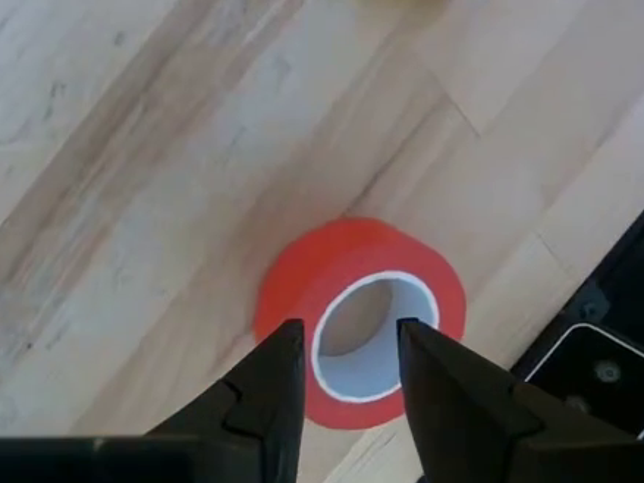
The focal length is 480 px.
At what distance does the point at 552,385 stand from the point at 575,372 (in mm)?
10

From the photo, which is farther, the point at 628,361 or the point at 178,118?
the point at 628,361

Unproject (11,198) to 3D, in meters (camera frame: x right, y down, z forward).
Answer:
(-0.075, -0.010, 0.111)

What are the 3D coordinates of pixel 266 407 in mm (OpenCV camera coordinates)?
(-8, 23, 64)

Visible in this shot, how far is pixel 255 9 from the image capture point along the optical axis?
119 millimetres

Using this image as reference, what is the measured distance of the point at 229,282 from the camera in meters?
0.140

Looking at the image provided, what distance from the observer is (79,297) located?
124 mm

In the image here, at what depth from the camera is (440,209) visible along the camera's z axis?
161 millimetres

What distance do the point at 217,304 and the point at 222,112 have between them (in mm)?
55

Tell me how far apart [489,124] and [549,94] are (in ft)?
0.084

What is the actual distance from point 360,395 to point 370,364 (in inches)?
0.59

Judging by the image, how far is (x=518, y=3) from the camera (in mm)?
148

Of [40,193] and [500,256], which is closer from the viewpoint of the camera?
[40,193]

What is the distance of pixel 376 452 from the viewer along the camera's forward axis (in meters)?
0.188

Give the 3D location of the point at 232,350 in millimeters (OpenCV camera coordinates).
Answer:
(-28, 34, 148)

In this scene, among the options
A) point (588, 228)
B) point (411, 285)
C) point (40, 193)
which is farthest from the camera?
point (588, 228)

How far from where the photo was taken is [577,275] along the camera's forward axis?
19.9 cm

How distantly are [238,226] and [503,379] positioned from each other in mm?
84

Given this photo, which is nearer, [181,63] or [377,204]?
[181,63]

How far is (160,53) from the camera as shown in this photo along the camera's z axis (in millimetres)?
114

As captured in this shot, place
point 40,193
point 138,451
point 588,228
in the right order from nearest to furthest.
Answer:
point 138,451 < point 40,193 < point 588,228

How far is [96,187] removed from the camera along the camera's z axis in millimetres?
118
